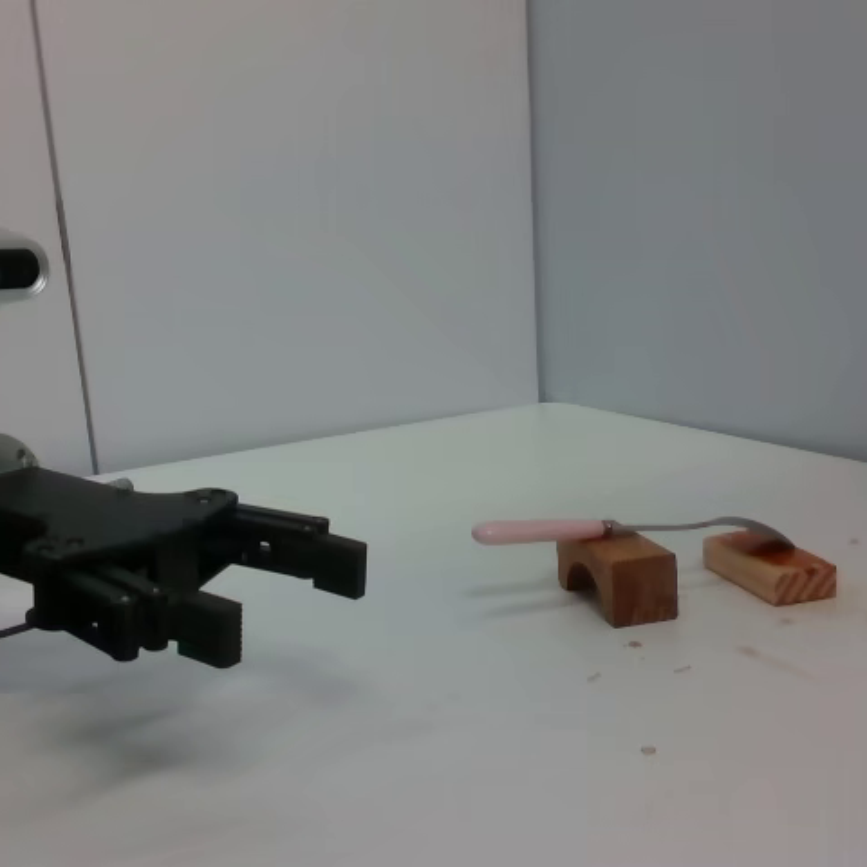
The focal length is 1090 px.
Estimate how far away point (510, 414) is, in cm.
96.6
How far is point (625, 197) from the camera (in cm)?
87.6
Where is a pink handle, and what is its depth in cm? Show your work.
Pixel: (497, 531)
Endpoints: (472, 532), (605, 532)
Size in pixels = 605 - 472 = 133 px
Physical size ≈ 6.0 cm
Distance from the camera = focal length * physical size / size in pixels = 1090 * 6.0 / 133 = 49.2 cm
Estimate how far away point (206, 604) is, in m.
0.328
